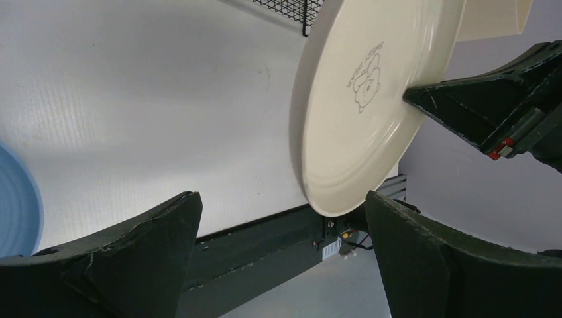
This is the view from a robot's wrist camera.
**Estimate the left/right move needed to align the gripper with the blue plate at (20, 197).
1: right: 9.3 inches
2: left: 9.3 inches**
2: left: 9.3 inches

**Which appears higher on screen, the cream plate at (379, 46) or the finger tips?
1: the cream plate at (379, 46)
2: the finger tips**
1: the cream plate at (379, 46)

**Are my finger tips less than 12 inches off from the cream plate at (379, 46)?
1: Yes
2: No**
1: Yes

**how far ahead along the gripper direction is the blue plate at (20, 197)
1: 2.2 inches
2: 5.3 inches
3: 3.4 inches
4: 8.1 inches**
1: 2.2 inches

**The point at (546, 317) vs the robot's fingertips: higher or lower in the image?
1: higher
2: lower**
2: lower

